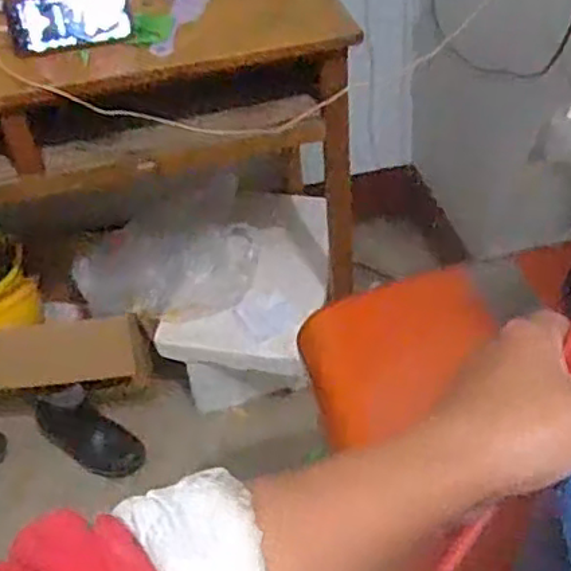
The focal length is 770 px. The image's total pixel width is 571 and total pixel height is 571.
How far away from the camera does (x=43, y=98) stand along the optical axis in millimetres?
935

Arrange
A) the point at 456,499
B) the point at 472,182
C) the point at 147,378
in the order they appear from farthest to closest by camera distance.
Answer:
the point at 147,378 → the point at 472,182 → the point at 456,499

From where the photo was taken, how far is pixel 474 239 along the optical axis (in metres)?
1.239

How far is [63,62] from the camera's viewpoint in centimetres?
92.2

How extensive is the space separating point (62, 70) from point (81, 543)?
787mm

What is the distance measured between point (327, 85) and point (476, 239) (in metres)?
0.384

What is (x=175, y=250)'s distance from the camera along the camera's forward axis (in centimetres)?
129.6

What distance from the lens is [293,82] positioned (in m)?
1.015

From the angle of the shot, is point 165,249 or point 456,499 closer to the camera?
point 456,499

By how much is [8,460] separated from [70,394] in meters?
0.188

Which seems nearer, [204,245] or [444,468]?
[444,468]

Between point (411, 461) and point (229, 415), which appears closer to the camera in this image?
point (411, 461)

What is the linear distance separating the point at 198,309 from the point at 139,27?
1.707 feet

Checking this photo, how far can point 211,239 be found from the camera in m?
1.324

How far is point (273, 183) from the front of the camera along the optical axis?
1362 millimetres

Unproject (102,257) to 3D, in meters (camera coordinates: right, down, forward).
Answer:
(-0.308, -0.048, 1.307)

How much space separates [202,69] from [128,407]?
2.087ft

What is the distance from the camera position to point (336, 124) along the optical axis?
1.063 metres

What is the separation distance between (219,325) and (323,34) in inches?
21.91

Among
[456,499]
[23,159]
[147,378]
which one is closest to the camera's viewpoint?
[456,499]

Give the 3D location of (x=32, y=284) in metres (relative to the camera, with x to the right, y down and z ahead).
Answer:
(-0.433, -0.003, 1.335)

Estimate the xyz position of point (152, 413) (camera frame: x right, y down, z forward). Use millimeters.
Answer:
(-230, 221, 1345)

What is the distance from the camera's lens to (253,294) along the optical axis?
135.3 centimetres
